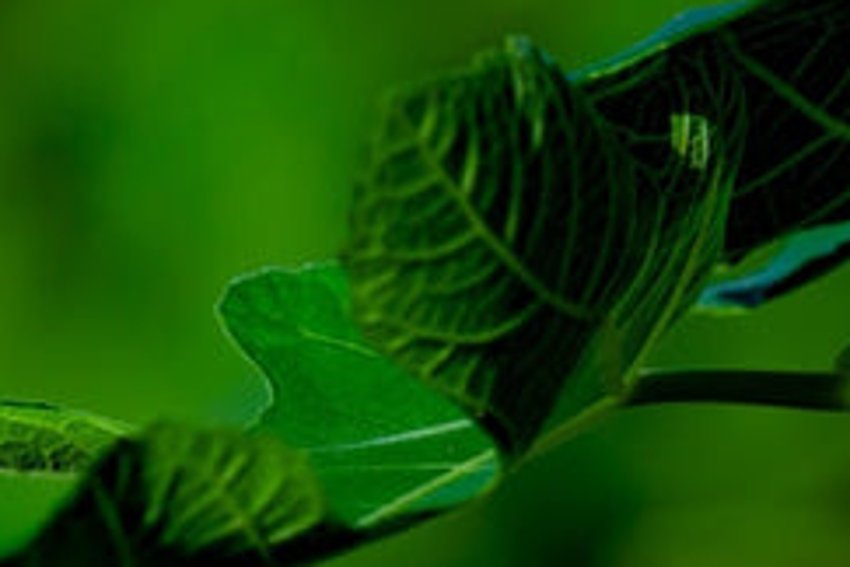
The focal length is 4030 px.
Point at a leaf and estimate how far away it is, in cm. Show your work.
Location: (533, 243)
Edges: (365, 327), (732, 120)
Apparent span = sqrt((732 - 365)**2 + (327 - 120)**2) = 421 px
True span ~ 2.7 cm
Distance = focal length * true span / apparent span = 4030 * 2.7 / 421 = 25.8 cm
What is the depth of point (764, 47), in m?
0.291
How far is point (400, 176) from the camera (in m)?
0.248
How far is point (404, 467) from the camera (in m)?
0.286
